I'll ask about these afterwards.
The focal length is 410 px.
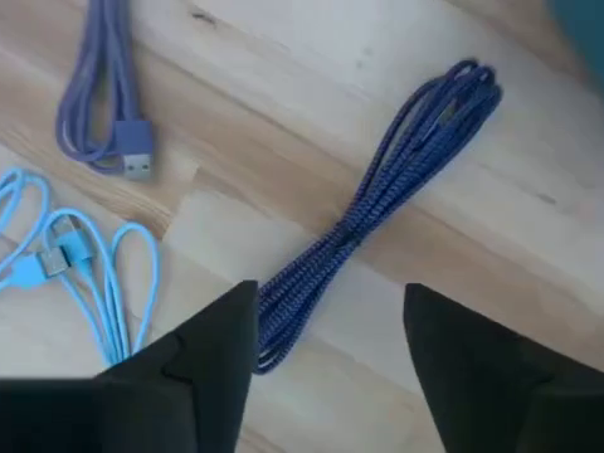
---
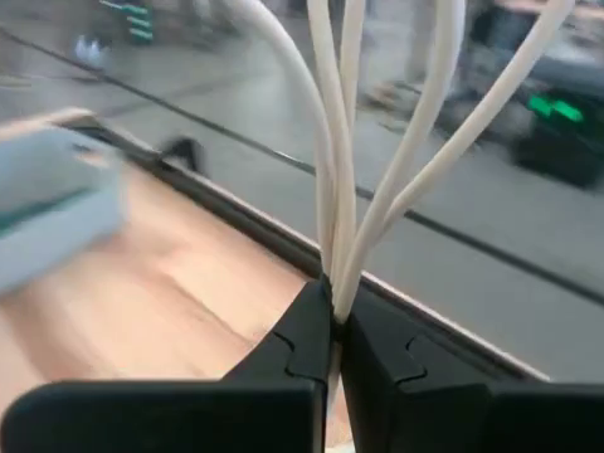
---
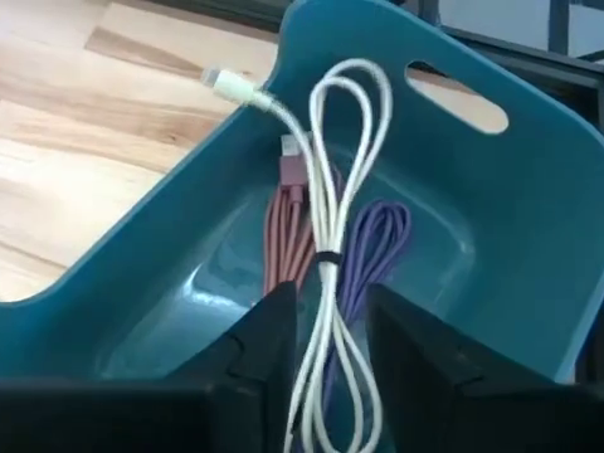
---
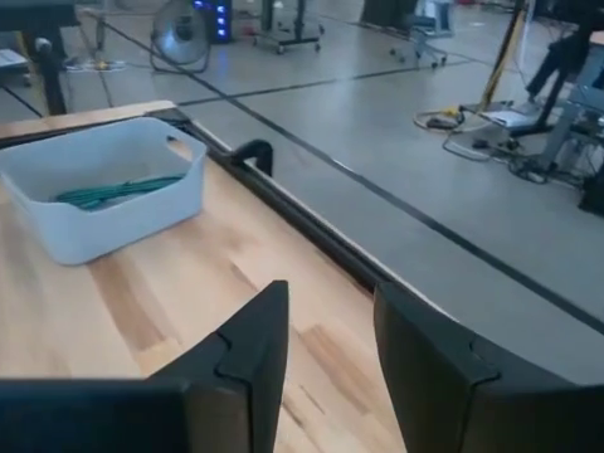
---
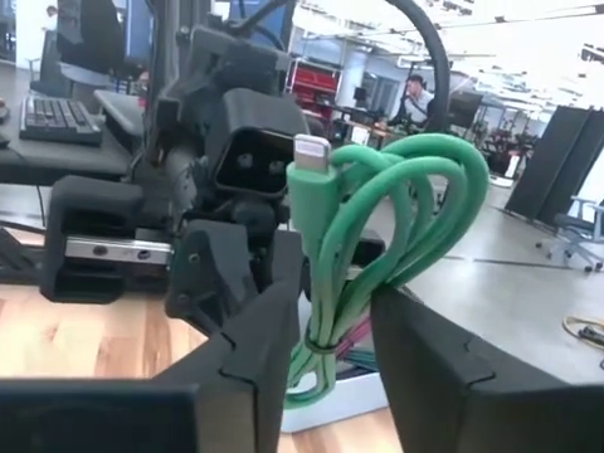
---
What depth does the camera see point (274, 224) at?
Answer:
233 millimetres
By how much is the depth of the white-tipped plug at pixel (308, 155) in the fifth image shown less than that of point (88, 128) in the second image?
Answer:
539 millimetres
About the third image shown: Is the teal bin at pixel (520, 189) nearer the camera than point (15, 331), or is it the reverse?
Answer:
point (15, 331)
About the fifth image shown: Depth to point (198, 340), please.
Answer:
462 millimetres
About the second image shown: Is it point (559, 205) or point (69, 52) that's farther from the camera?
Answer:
point (69, 52)
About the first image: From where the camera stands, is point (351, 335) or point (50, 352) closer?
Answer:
point (351, 335)
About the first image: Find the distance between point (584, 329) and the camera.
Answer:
163 millimetres
